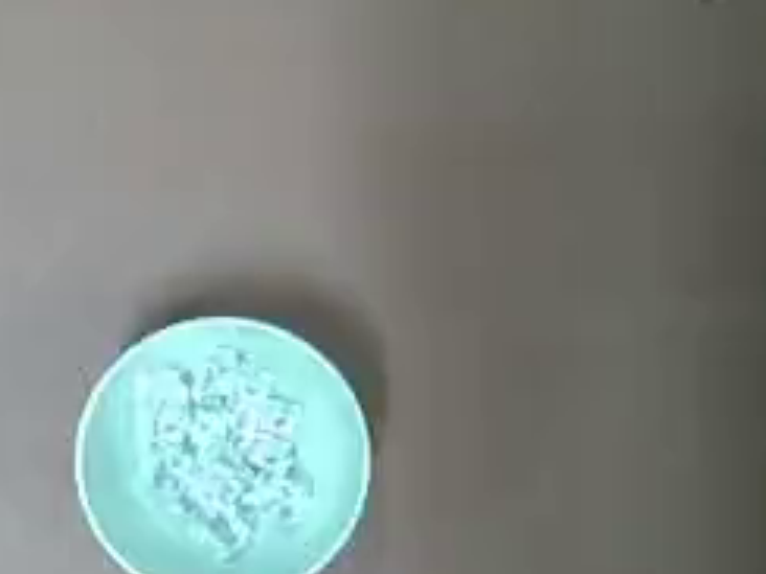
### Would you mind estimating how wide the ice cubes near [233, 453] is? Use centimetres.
7.5 cm

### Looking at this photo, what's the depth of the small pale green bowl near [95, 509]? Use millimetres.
569 mm

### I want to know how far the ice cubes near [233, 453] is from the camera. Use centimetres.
59.6 cm

